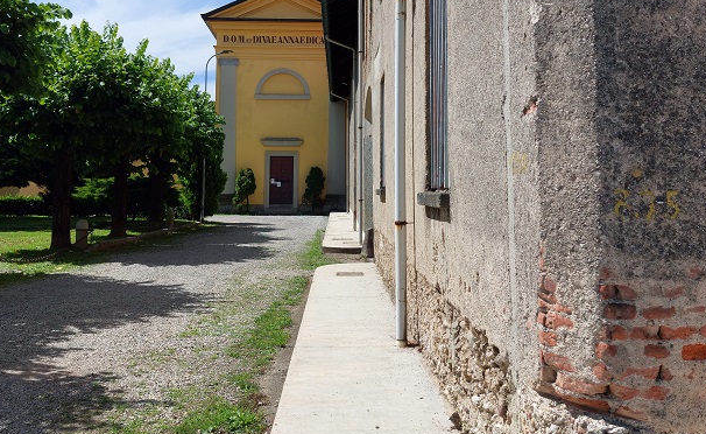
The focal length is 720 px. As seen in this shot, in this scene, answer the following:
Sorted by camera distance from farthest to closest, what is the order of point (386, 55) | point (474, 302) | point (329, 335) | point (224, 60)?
point (224, 60) → point (386, 55) → point (329, 335) → point (474, 302)

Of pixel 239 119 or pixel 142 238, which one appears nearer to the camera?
pixel 142 238

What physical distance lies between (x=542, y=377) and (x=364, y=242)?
12010mm

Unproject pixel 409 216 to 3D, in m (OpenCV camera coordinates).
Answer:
(0.52, -0.01, 6.73)

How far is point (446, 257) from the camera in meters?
4.72

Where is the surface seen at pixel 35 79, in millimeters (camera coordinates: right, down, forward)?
(-4951, -2134, 10959)

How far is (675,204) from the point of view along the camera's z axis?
2.50 meters

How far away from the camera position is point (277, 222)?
101ft

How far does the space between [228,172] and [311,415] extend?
3602cm

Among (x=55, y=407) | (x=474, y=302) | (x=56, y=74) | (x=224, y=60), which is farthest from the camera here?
(x=224, y=60)

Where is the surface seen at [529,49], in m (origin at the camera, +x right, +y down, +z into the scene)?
(0.66, -0.63, 2.74)

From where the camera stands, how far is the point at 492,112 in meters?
3.37

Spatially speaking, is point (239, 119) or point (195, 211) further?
point (239, 119)

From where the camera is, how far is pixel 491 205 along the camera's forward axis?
11.3ft

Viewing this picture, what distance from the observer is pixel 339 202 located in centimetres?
3977

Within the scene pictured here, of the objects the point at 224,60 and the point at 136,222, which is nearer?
the point at 136,222

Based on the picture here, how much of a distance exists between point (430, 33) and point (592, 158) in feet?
10.7

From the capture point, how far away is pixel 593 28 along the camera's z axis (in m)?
2.54

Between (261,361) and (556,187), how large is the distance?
442 cm

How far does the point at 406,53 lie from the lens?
22.2 feet

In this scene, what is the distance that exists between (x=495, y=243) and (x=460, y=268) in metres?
0.90

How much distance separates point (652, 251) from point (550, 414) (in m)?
0.69

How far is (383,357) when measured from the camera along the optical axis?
6042mm
